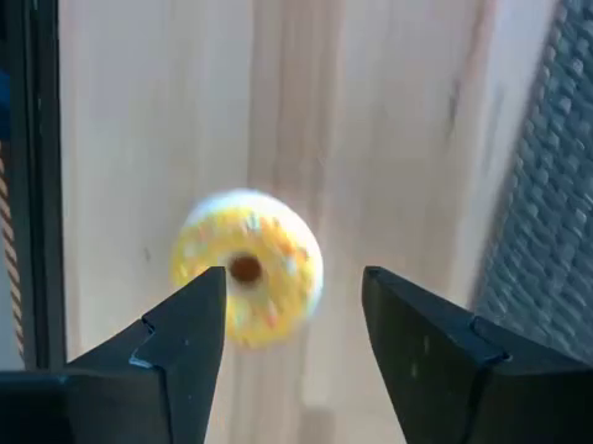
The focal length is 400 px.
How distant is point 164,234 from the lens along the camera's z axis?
15.0 centimetres

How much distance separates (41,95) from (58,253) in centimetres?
6.2

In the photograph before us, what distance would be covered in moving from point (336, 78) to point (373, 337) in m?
0.080

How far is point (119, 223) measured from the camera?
150mm

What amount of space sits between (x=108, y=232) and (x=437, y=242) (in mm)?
121

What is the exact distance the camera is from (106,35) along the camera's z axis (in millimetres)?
135

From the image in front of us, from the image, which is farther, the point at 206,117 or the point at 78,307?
the point at 78,307

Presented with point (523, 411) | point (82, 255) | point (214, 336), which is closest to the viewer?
point (523, 411)

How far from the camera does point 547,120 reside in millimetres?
129

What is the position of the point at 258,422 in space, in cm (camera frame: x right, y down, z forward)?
(-1.6, 8.3, 16.5)

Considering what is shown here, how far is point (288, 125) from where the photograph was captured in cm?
13.5

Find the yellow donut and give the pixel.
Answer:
[247,284]

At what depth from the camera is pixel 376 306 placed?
3.93 inches

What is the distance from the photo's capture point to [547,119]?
129 millimetres

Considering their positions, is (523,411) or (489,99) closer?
(523,411)

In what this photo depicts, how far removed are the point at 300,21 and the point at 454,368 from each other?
0.354 feet

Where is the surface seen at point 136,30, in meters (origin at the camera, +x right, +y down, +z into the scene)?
(-0.055, -0.066, 0.133)

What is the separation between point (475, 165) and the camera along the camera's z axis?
0.433 ft
